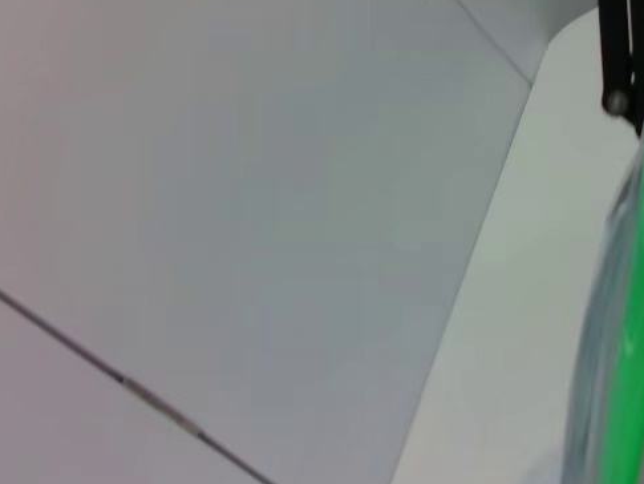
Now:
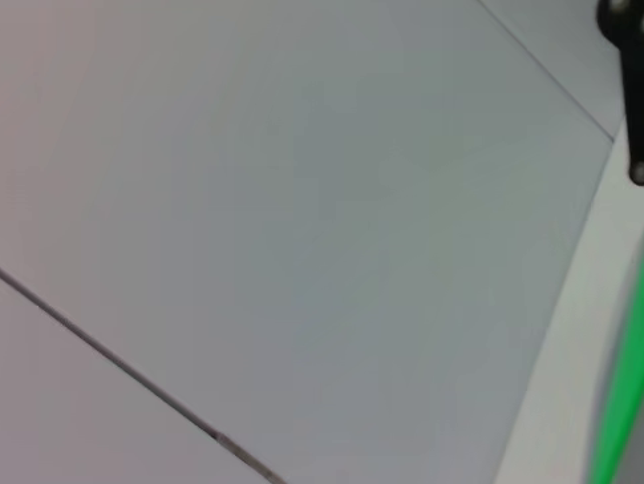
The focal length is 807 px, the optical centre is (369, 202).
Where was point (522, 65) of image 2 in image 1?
[445, 5]
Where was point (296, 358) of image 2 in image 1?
[209, 300]
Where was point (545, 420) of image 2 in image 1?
[458, 361]
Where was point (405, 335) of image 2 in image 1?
[322, 277]
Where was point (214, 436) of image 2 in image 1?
[120, 381]
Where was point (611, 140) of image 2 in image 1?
[529, 84]
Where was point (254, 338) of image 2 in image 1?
[164, 279]
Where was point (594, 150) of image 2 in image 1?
[513, 95]
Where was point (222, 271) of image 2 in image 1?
[129, 209]
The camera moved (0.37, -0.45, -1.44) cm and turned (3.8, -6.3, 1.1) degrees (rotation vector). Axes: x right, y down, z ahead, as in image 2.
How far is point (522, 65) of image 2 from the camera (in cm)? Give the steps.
In image 1: (445, 5)
Lens distortion: small
With the camera's turn undone = (445, 5) rotated by (-3.8, 6.3, -1.1) degrees = (531, 56)
Parallax in x = 531 - 522 = 9 px, too small to triangulate
Estimated depth ≈ 58.2 cm
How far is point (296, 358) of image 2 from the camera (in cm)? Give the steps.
In image 1: (209, 300)
Lens distortion: small
With the camera's turn undone = (209, 300) rotated by (-3.8, 6.3, -1.1) degrees = (301, 355)
Parallax in x = 301 - 296 = 5 px, too small to triangulate
Estimated depth ≈ 42.1 cm
